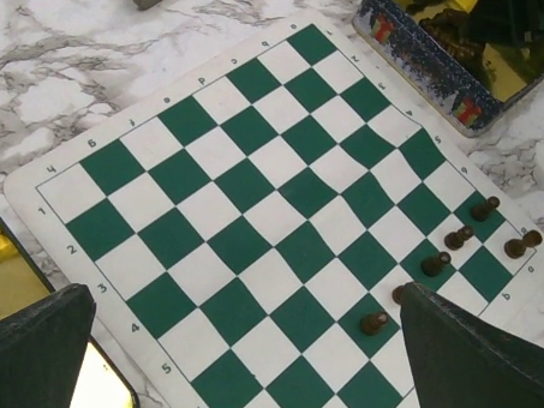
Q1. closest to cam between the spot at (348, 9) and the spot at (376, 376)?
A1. spot at (376, 376)

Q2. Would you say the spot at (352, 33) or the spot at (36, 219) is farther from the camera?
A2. spot at (352, 33)

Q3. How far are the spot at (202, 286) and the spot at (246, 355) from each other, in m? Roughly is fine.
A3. 0.06

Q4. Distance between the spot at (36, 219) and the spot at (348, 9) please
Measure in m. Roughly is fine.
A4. 0.36

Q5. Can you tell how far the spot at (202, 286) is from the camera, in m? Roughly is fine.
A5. 0.38

